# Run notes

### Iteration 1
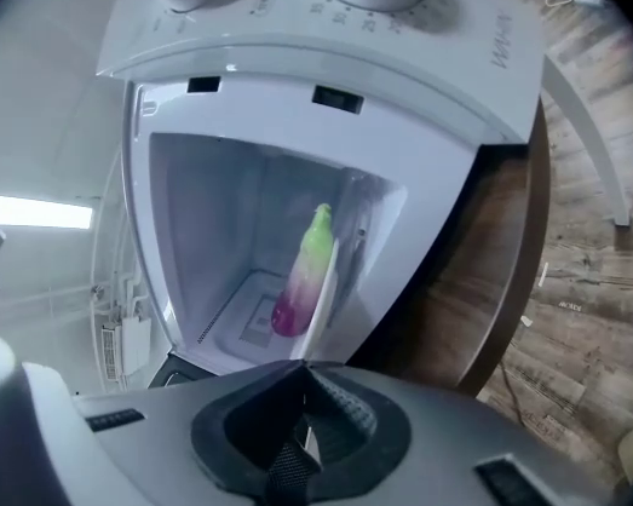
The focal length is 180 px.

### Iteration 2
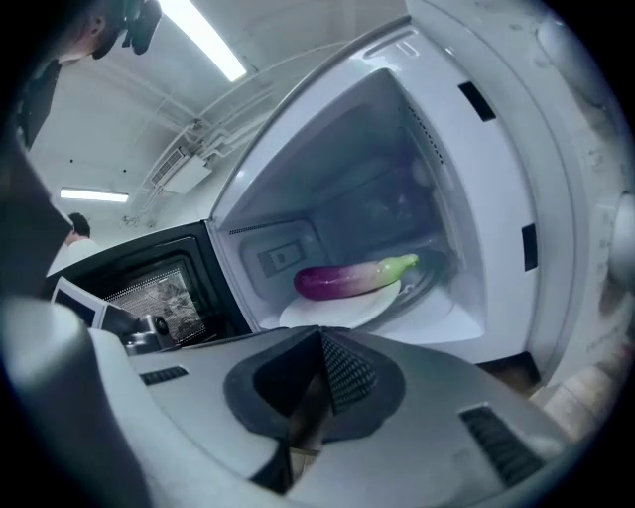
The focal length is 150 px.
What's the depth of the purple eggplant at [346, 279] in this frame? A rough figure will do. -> Looks like 16 cm.
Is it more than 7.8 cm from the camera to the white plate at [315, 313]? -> yes
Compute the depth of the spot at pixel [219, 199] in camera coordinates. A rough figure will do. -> 18 cm from the camera.
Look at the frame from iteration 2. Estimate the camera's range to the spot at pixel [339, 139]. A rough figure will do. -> The spot at pixel [339, 139] sits about 12 cm away.
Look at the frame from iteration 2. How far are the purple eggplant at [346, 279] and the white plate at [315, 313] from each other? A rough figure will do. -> 5 cm
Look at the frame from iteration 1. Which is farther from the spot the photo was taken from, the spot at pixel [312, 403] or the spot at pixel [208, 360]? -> It's the spot at pixel [208, 360].
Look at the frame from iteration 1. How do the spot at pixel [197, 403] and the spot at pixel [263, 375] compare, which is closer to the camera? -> The spot at pixel [197, 403] sits closer.
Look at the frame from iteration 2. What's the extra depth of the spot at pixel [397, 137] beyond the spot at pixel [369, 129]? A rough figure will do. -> By about 2 cm.
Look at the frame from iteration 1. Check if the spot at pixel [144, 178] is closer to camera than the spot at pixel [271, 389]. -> no
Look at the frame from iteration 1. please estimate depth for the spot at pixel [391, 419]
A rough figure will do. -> It's 5 cm away.
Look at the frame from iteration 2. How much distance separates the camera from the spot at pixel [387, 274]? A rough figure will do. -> 15 cm from the camera.
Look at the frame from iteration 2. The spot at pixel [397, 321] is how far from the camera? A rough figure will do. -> It's roughly 12 cm from the lens.
